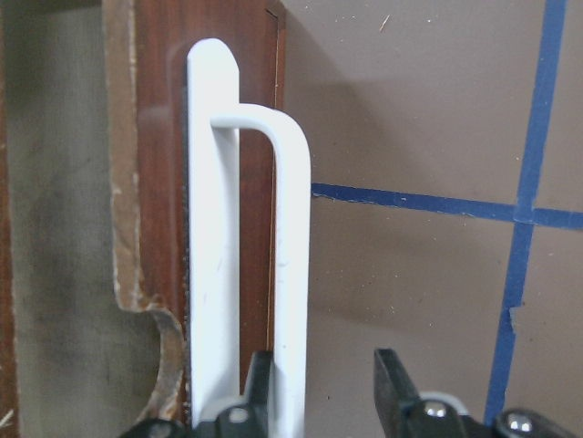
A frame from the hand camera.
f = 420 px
> distance from camera to pixel 349,381? [metres] Leave out the unit.
0.304
> Need depth of pixel 315,157 from the camera. [metres] Leave out the unit.
0.296
> is pixel 458,283 behind pixel 158,327 depth-wise
True or false?
true
> What is the direct line distance between pixel 158,327 and pixel 315,157? [metres] Leave out the unit.
0.186
> Work out how far pixel 546,339 is from the camera's viewpoint. [metres] Leave out the unit.
0.243
> Is pixel 567,265 less than 0.4 metres away from where the picture was taken? True or false?
true
> How much is the distance from pixel 458,283 to pixel 546,339? [metres] Leave out the unit.
0.056
